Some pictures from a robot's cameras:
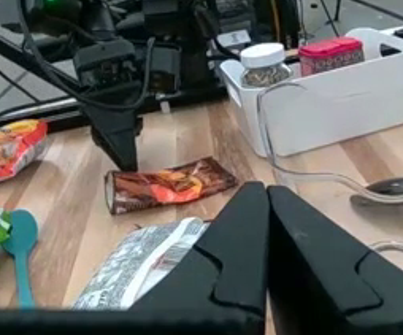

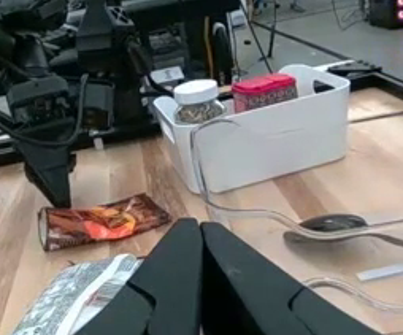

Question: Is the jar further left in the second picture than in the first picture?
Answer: yes

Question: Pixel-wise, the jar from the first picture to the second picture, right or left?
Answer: left

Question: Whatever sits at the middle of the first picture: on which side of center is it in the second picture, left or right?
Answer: left

